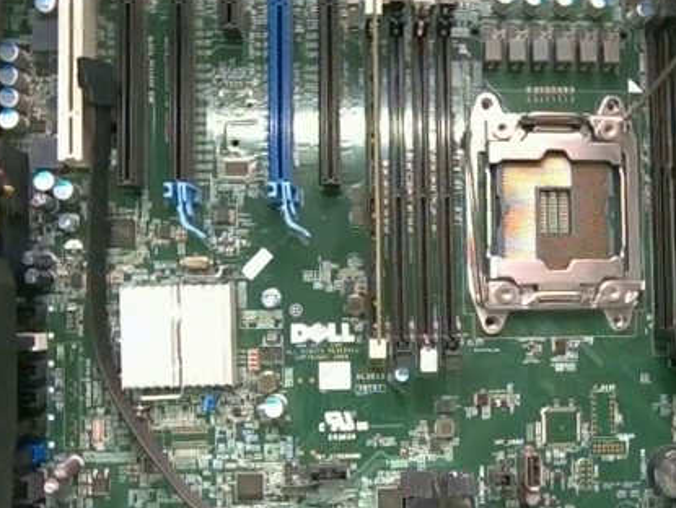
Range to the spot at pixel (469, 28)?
28.1 centimetres.
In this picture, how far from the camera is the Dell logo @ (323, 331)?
27.1 centimetres.
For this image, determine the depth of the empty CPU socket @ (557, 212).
27.0 centimetres.
